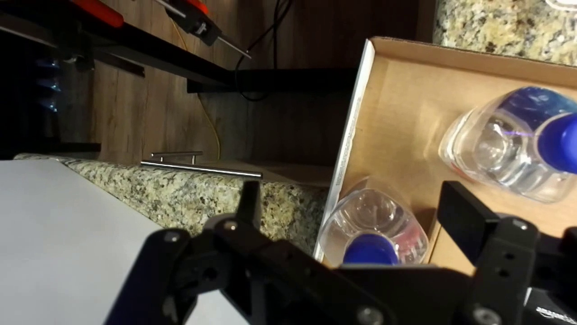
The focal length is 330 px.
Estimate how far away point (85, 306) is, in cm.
25.1
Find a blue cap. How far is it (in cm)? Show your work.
Pixel: (371, 249)
Endpoints: (346, 248), (395, 249)
Size in the image = √((395 − 346)² + (249 − 248)²) = 49 px
Physical size ≈ 2.7 cm
Distance from the camera = focal length × physical size / size in the image = 330 × 2.7 / 49 = 18.2 cm
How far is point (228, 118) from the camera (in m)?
1.332
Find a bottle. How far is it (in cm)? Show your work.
Pixel: (507, 147)
Endpoints: (500, 186), (531, 86)
Size in the image = √((531 − 500)² + (186 − 86)²) = 105 px
Physical size ≈ 6.4 cm
Distance from the camera = focal length × physical size / size in the image = 330 × 6.4 / 105 = 20.1 cm
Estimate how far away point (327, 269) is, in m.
0.088
